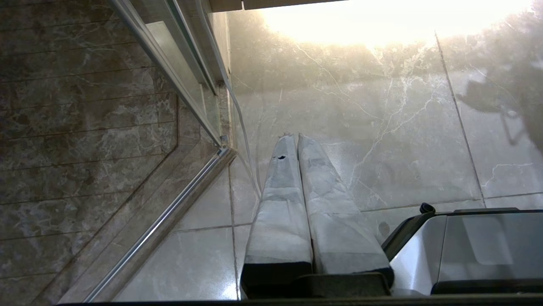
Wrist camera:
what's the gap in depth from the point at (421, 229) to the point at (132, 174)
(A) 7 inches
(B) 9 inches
B
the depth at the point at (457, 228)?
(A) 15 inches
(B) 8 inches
A
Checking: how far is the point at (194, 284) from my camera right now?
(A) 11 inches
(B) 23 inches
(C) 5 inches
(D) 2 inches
B
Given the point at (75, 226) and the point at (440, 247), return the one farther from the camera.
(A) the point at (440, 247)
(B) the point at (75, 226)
B
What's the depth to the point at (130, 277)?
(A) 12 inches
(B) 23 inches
B
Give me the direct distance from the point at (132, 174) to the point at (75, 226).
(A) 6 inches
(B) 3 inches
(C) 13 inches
A
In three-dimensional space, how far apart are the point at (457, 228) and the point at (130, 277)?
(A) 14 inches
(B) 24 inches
B
